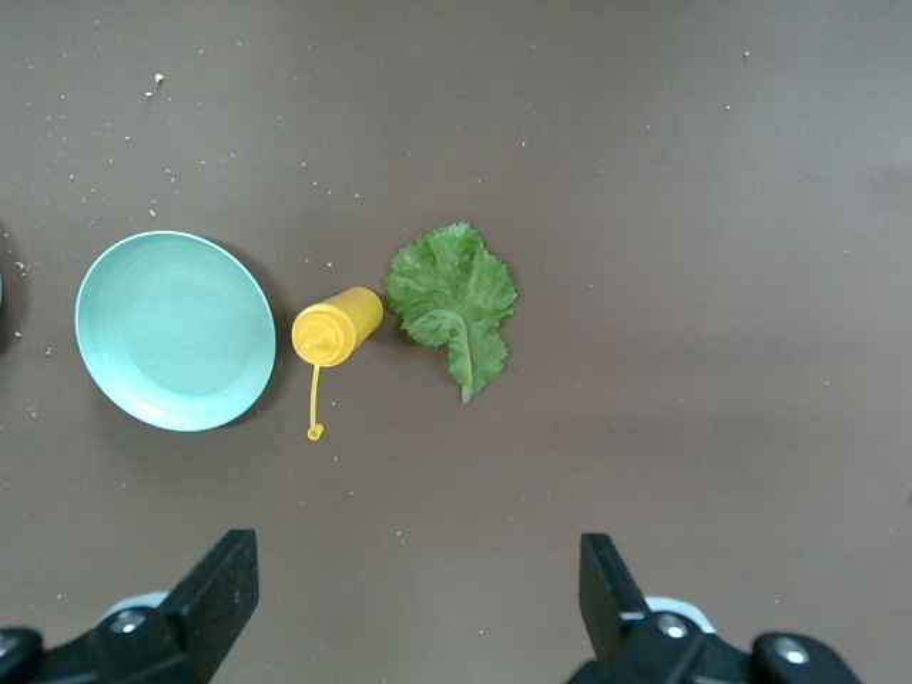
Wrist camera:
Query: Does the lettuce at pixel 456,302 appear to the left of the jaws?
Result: No
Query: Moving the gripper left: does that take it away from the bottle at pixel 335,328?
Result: No
